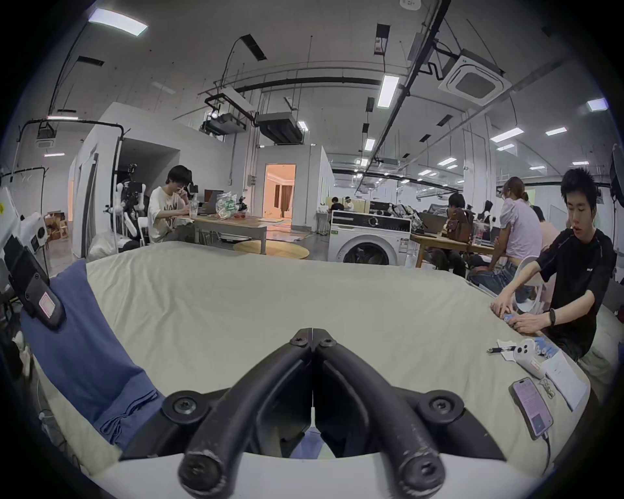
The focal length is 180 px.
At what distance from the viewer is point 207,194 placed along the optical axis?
4.556 meters

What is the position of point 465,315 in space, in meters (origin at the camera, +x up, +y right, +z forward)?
(-0.214, 0.503, 0.442)

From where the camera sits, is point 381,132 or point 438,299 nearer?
point 438,299

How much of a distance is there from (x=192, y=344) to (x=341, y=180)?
7835 millimetres

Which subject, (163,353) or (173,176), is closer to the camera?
(163,353)

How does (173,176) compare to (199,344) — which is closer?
(199,344)

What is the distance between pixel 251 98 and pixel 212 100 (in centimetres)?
155.6

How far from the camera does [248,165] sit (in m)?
5.618

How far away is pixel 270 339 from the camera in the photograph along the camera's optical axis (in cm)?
35.1

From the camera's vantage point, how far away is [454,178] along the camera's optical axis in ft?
19.928

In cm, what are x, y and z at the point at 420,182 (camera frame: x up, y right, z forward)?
(285.7, 463.4, 668.5)

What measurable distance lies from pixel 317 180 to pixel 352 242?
5210mm

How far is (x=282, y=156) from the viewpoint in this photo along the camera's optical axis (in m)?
5.868

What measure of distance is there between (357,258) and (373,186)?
6786mm

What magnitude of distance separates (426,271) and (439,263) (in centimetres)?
110.8

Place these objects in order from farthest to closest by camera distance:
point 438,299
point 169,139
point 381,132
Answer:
point 381,132
point 169,139
point 438,299

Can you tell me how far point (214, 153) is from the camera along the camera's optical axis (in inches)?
188.09

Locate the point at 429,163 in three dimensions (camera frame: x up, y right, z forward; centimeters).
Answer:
(382.2, 518.8, 652.5)

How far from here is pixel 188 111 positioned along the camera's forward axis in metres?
4.117

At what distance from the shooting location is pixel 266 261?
921mm

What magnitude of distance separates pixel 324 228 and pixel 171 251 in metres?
5.673

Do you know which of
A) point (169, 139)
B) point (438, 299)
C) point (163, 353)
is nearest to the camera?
point (163, 353)

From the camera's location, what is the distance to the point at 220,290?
536mm
